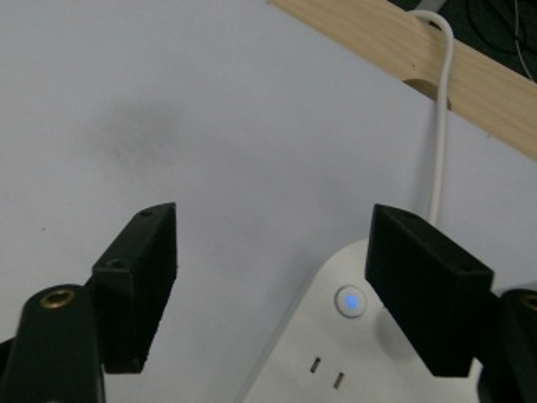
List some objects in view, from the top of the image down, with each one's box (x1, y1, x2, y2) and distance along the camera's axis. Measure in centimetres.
white power cable: [409, 10, 455, 227]; 26.9 cm
white power strip: [238, 240, 480, 403]; 17.7 cm

